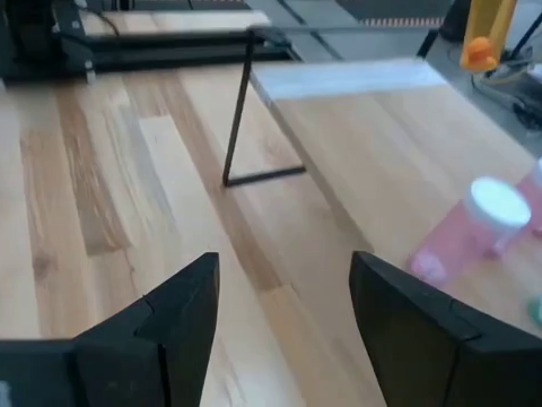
If a vertical line is drawn on the image halfway between the pink bottle near <468, 226> and the thin black shelf leg near <237, 113>, is the thin black shelf leg near <237, 113> to its left or right?
[A] right
[B] left
B
If the wrist turned the camera away from the pink bottle near <468, 226>, would it be turning left or right?
[A] left
[B] right
A
Suppose both were swapped for identical balls at the same spots. Which ball would appear tinier, the thin black shelf leg near <237, 113> or the pink bottle near <468, 226>?
[A] the thin black shelf leg
[B] the pink bottle
A
If pixel size alone were used to judge real size, would that method overestimate or underestimate the pink bottle near <468, 226> relative to the thin black shelf leg near <237, 113>?
[A] underestimate
[B] overestimate
B
